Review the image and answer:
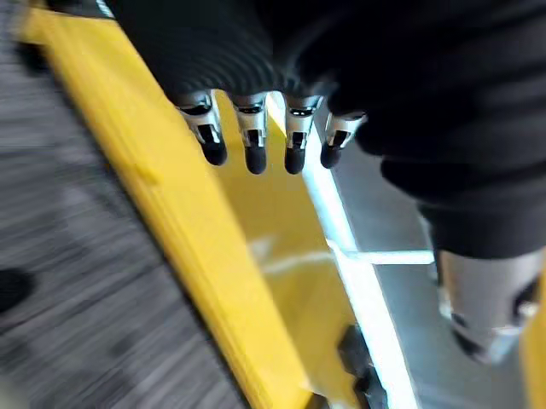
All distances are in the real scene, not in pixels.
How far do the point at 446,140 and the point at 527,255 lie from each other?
4.7 cm

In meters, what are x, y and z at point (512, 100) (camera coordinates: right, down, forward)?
(0.055, -0.028, 0.062)

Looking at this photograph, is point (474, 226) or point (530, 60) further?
point (474, 226)

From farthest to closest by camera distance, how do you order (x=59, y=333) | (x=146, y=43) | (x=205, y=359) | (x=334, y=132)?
1. (x=205, y=359)
2. (x=59, y=333)
3. (x=334, y=132)
4. (x=146, y=43)

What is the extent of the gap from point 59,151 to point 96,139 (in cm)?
6.3

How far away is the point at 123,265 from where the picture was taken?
1.692 feet

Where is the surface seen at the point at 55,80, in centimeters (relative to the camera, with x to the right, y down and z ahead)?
(-38.1, -23.8, 45.0)

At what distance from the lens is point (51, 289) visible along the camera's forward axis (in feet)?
1.444

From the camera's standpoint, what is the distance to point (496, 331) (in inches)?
5.32

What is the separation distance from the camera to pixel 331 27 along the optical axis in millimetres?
62

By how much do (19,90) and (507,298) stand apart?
635 millimetres

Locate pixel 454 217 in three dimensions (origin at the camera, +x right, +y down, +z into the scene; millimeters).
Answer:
(62, -1, 94)

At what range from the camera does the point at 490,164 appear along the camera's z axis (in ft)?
0.235

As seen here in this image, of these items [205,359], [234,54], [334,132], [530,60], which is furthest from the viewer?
[205,359]

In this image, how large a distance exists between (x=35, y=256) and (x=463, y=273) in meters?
0.568

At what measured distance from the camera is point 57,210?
17.71 inches

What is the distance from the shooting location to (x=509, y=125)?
0.216ft

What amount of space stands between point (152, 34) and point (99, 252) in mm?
493

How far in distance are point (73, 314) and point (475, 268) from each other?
57.7 centimetres

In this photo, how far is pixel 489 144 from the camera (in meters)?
0.070

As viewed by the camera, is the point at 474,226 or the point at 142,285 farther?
the point at 142,285

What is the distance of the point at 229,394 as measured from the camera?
67.1cm

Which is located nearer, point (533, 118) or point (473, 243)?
point (533, 118)
